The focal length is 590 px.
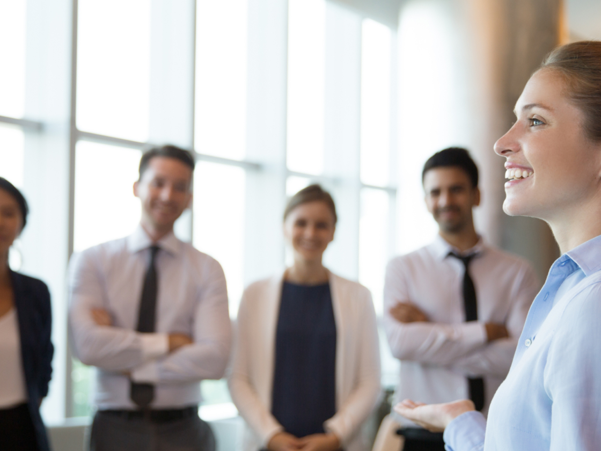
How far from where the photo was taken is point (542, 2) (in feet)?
16.5

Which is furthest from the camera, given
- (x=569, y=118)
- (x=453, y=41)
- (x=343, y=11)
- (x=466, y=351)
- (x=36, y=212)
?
(x=343, y=11)

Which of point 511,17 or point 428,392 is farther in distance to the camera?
point 511,17

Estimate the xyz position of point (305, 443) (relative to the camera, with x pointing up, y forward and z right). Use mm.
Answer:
(-988, 2691, 21)

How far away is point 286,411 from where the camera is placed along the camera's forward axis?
2811 mm

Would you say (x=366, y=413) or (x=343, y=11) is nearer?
(x=366, y=413)

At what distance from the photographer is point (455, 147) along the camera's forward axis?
10.2 feet

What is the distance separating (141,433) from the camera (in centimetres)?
264

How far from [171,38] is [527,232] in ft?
11.2

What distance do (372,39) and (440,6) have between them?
7.20 ft

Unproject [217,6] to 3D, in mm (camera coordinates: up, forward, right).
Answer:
(2097, 5676, -793)

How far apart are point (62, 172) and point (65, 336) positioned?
117 centimetres

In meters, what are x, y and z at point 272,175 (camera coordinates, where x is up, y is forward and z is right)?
(0.52, 6.15, -0.29)

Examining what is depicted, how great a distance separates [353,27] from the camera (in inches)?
280

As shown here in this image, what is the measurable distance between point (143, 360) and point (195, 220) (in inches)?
113

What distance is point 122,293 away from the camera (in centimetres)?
288

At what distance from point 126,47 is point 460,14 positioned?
113 inches

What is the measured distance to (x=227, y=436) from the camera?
3920 mm

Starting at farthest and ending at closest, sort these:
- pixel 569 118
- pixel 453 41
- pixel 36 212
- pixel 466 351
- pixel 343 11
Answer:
pixel 343 11 → pixel 453 41 → pixel 36 212 → pixel 466 351 → pixel 569 118

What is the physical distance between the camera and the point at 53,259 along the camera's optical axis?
4.24m

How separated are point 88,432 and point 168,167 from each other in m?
1.51

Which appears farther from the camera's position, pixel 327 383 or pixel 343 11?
pixel 343 11

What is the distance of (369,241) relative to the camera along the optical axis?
7.64 meters
